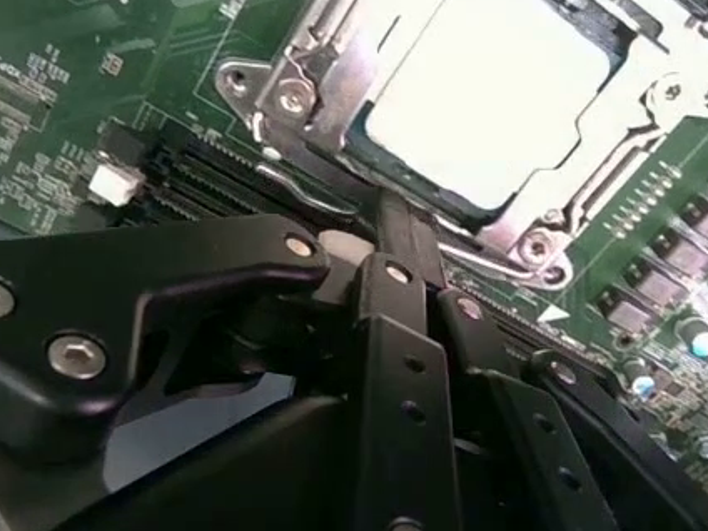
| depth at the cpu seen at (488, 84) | 144 millimeters |
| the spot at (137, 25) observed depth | 144 millimeters |
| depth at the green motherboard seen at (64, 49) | 146 millimeters |
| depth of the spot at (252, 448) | 76 millimeters |
